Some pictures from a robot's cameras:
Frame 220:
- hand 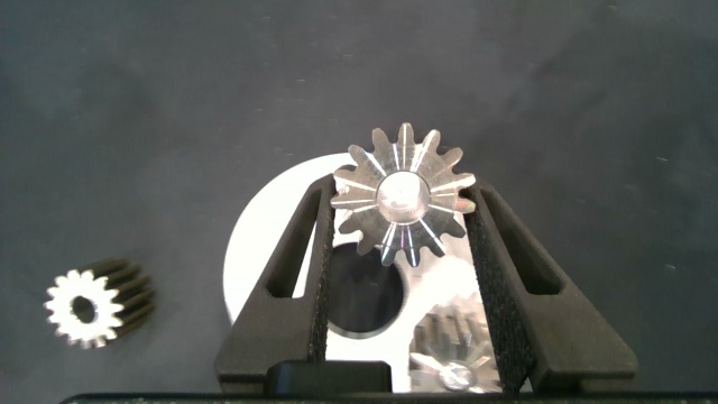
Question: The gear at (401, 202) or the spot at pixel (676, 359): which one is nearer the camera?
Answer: The gear at (401, 202)

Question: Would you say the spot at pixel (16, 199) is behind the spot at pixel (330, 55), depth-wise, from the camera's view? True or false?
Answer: True

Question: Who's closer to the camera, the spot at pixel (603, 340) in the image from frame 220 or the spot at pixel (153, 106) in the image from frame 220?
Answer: The spot at pixel (603, 340) in the image from frame 220

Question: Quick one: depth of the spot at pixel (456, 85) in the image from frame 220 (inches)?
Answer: 6.8 inches

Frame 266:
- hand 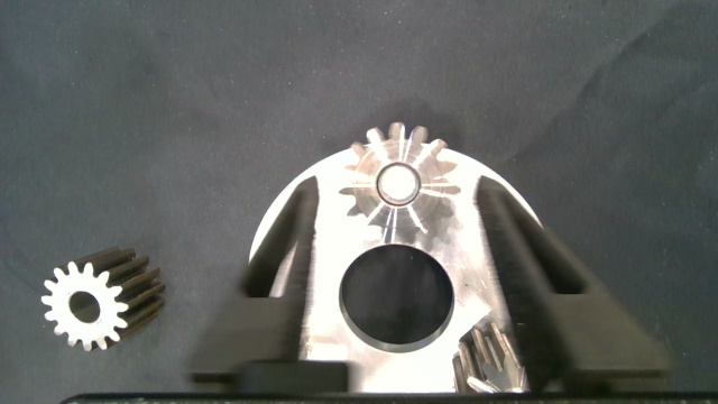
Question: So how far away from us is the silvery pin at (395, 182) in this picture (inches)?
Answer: 4.6 inches

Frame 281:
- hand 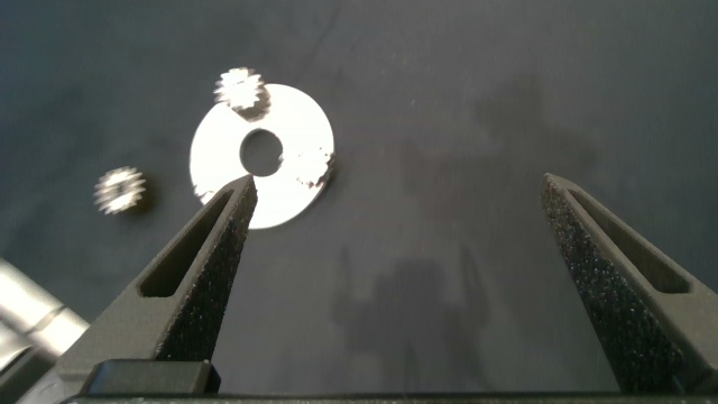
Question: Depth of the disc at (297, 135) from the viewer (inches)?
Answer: 13.4 inches

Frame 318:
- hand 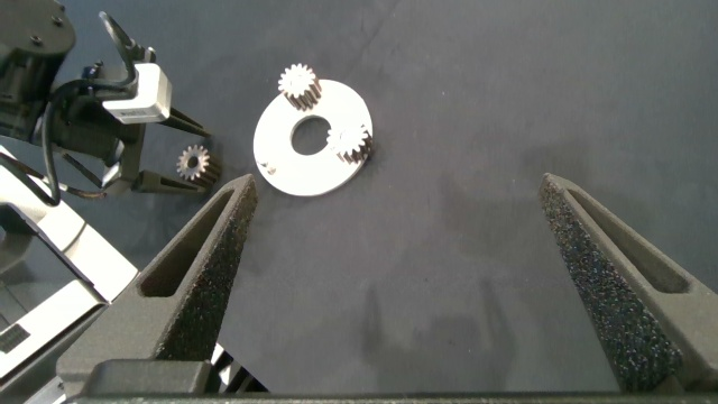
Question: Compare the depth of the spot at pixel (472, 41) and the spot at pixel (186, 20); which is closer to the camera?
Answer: The spot at pixel (472, 41)

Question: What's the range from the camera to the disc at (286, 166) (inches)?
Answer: 15.8 inches

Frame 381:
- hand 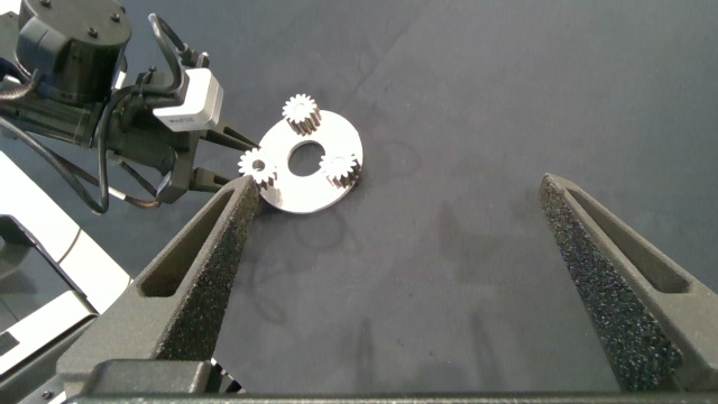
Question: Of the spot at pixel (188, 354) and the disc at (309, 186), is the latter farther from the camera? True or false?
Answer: True

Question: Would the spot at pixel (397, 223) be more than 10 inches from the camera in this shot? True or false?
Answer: True

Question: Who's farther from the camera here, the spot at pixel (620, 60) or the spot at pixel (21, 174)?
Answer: The spot at pixel (21, 174)

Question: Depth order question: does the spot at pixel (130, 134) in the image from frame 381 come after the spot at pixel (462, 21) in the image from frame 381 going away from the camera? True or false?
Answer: False

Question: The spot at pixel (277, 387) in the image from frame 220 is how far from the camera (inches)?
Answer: 2.4 inches

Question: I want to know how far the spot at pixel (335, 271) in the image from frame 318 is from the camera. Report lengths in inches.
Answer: 14.5 inches

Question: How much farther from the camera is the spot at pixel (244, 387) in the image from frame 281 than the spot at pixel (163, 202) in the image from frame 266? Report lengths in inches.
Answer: 6.1 inches

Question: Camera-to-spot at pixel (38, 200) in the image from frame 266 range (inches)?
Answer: 7.2 inches

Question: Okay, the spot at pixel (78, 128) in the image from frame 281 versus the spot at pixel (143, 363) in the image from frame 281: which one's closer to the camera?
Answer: The spot at pixel (143, 363) in the image from frame 281

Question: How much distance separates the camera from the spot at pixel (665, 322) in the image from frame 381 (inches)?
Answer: 2.8 inches

